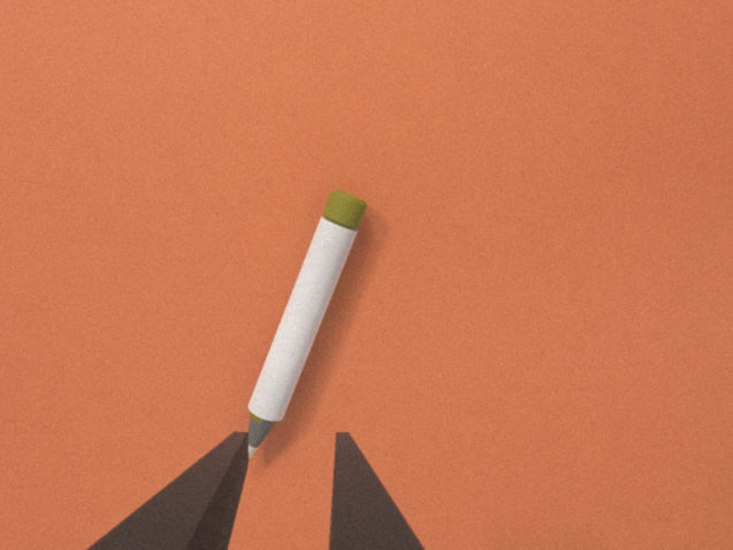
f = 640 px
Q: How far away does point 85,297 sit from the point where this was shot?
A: 0.192 m
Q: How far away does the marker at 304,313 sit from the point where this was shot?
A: 0.184 m
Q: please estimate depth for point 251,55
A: 0.180 m
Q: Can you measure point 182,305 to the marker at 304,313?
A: 0.039 m
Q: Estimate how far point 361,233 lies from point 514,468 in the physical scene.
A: 0.093 m
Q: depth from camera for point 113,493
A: 0.205 m
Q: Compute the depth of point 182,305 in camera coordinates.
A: 0.194 m
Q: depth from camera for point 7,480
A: 0.203 m
